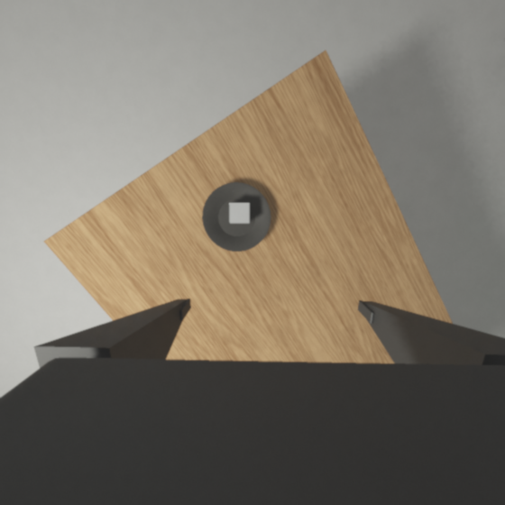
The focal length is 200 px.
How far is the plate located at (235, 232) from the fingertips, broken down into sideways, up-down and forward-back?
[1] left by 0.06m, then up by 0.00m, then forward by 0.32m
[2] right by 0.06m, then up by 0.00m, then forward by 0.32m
[1]
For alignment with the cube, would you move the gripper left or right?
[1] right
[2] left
[2]
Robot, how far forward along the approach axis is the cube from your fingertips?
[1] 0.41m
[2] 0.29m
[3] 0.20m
[2]
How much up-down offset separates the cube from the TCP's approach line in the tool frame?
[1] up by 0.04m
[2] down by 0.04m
[1]
